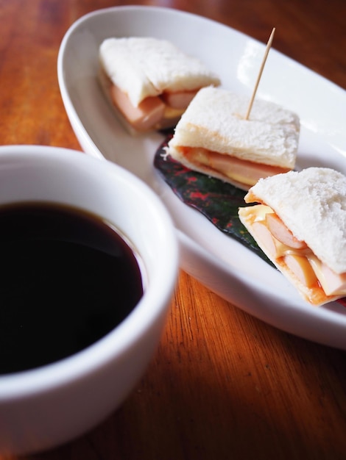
longest dimension the sandwich near (x=235, y=138)
Report lengths in cm.
about 5.6 cm

Quick question, how long is the pink ham filling near (x=230, y=164)? Report lengths in cm.
about 4.9 cm

